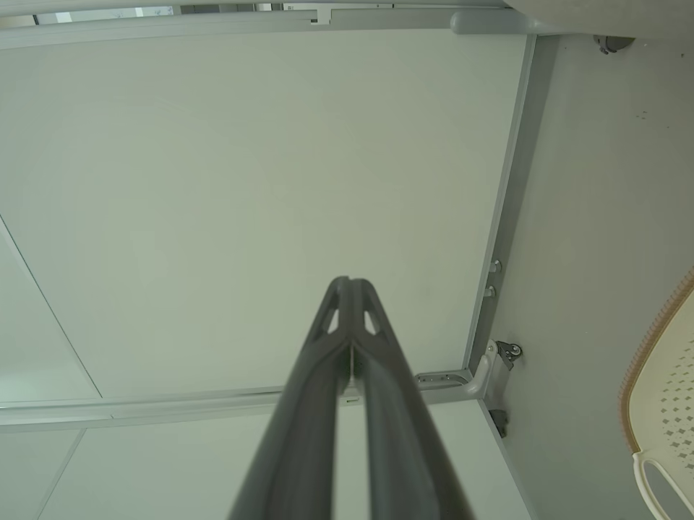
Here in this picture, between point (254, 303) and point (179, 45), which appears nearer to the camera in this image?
point (179, 45)

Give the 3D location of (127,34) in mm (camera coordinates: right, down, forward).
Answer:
(-402, -415, 624)

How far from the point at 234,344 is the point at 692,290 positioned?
961mm

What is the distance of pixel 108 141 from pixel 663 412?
1.01 metres

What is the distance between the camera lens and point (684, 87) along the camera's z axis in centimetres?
46.6

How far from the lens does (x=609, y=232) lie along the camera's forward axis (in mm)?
620

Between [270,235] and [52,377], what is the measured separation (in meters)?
0.81

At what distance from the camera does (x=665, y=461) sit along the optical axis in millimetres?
390

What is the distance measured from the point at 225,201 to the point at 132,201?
0.21 meters

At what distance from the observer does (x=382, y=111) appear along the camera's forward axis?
734mm

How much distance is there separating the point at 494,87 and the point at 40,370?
1402mm

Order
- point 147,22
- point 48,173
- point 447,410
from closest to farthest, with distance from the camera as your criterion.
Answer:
point 147,22 → point 48,173 → point 447,410

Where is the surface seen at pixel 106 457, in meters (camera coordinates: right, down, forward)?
(-0.649, 0.536, 0.923)

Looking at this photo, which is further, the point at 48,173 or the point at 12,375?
the point at 12,375

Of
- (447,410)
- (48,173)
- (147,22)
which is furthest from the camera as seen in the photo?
(447,410)

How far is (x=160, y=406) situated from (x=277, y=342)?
1.406ft

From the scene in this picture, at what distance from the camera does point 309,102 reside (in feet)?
2.34

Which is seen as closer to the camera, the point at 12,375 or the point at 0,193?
the point at 0,193

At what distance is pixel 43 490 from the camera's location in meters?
0.85

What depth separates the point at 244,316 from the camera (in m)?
0.96

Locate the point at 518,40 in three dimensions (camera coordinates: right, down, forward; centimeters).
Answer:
(33.6, -43.1, 68.7)

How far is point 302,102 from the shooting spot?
712mm

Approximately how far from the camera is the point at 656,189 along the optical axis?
525mm
